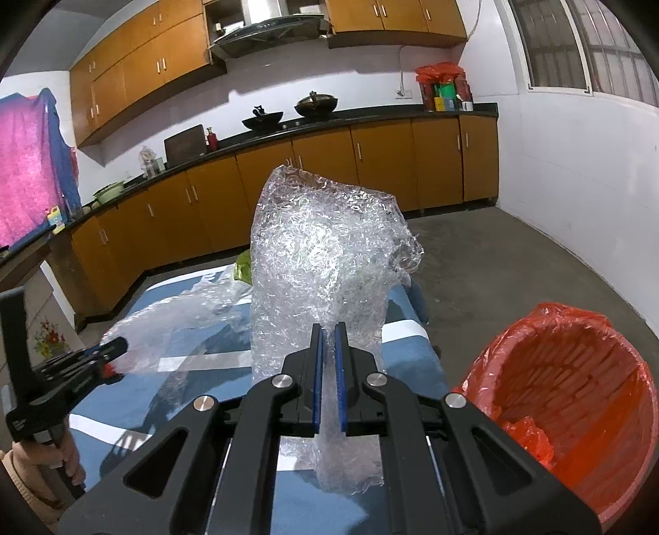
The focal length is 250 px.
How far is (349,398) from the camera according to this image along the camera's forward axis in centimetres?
6.9

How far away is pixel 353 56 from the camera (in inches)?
61.58

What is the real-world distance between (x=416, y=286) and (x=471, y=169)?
1.464 metres

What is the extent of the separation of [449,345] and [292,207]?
2.826 feet

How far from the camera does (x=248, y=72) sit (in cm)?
155.8

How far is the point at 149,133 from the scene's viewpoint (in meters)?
1.671

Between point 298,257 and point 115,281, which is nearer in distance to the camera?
point 298,257

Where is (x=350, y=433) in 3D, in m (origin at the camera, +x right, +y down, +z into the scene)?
(0.006, 0.047, 0.061)

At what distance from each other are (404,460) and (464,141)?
194.8 cm

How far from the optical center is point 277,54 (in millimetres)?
1506

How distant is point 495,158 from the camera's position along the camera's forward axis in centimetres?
152.5

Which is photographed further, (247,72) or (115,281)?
(247,72)

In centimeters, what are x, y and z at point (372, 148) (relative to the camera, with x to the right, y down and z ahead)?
(27.7, -76.4, 148.9)

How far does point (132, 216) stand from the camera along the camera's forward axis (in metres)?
1.518

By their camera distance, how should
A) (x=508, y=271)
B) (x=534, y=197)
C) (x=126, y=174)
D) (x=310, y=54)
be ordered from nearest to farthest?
1. (x=508, y=271)
2. (x=534, y=197)
3. (x=310, y=54)
4. (x=126, y=174)

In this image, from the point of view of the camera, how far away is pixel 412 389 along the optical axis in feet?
0.702

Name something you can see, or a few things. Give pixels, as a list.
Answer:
- orange bin (577,395)

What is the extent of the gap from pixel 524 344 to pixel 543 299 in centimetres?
97.2
